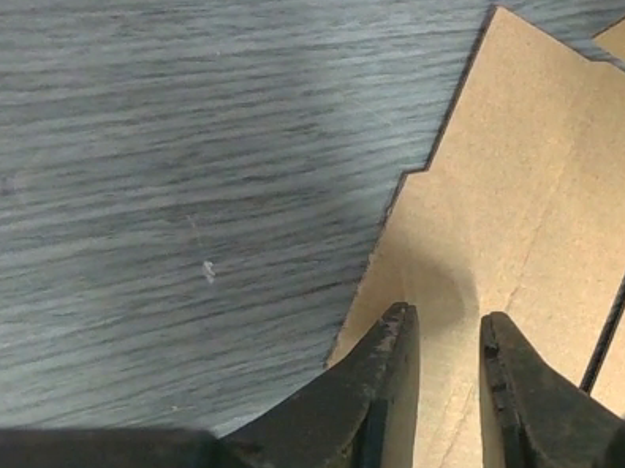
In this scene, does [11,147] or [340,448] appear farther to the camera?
[11,147]

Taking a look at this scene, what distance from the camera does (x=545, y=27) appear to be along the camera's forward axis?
14.4cm

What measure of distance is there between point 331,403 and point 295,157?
60 millimetres

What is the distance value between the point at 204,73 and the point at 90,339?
0.053 meters

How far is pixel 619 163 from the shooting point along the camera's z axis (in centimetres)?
15.5

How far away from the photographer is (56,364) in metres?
0.135

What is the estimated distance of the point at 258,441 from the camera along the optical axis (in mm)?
79

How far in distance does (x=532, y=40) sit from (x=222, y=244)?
79 millimetres

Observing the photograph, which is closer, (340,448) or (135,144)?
(340,448)

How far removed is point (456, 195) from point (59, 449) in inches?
4.78

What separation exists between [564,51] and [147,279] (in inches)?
3.93

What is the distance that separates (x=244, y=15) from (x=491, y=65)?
52mm

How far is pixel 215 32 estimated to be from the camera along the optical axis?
128 millimetres

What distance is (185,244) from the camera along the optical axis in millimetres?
136

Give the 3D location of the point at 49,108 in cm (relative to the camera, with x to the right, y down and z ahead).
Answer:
(-4.3, -2.1, 12.5)

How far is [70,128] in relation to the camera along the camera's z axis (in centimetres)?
12.7

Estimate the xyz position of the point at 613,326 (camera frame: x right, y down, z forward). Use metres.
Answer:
(0.078, 0.024, 0.166)

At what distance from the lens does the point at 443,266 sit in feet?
0.497

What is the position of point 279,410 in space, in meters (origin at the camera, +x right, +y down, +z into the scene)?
(-0.004, 0.023, 0.091)

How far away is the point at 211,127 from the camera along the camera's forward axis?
0.132 meters

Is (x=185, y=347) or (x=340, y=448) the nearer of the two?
(x=340, y=448)
